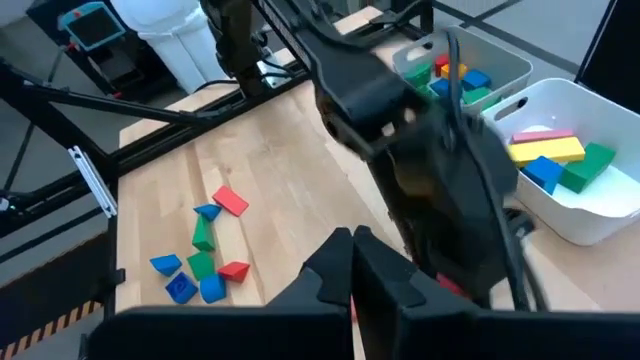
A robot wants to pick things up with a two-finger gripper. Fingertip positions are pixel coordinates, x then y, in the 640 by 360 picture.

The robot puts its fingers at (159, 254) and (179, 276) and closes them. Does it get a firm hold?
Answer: Yes

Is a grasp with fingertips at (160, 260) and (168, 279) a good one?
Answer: Yes

